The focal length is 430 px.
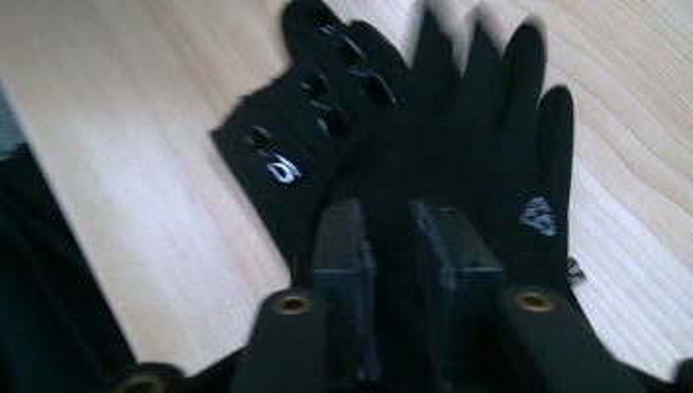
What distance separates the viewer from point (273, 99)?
7.65 inches

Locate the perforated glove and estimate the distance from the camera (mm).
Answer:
(301, 124), 189 mm

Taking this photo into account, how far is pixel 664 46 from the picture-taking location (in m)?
0.21

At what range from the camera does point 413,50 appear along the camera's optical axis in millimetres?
206

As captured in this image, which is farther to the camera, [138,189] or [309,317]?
[138,189]

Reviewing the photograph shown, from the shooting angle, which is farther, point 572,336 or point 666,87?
point 666,87

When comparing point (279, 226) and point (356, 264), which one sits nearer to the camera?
point (356, 264)

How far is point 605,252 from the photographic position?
0.595ft

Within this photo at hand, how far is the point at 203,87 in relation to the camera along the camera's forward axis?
0.700ft

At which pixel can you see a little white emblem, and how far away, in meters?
[536, 215], 0.171 meters

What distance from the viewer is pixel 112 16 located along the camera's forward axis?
0.23m

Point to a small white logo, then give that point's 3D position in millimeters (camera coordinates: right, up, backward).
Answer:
[281,171], at (-28, 10, -183)

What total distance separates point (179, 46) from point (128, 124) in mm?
49

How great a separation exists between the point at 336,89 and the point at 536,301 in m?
0.14

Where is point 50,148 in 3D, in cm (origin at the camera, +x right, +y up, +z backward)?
(-14.3, 2.3, -20.7)

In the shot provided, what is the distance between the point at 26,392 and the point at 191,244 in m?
0.10

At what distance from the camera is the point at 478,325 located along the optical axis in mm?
75

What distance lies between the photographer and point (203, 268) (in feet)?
0.61

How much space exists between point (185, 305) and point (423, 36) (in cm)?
16.5

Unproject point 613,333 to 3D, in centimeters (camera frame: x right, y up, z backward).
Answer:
(11.0, -5.6, -17.2)
